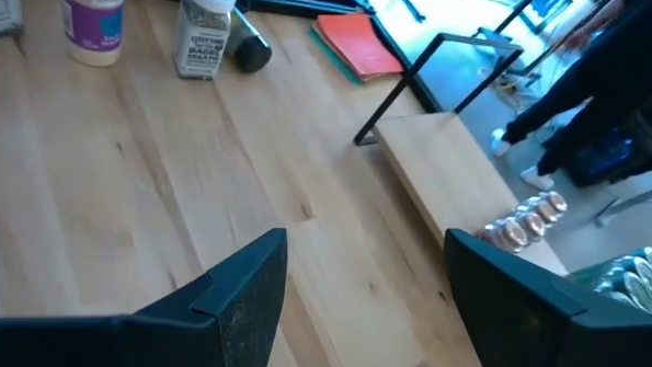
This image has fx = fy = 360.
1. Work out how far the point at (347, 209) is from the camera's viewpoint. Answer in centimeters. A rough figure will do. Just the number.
42
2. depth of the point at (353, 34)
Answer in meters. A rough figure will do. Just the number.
0.60
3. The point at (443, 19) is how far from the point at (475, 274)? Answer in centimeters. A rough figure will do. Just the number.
351
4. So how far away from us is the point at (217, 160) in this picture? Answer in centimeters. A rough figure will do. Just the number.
37
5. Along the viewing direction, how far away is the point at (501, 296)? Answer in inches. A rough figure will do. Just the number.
3
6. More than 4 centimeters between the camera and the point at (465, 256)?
yes
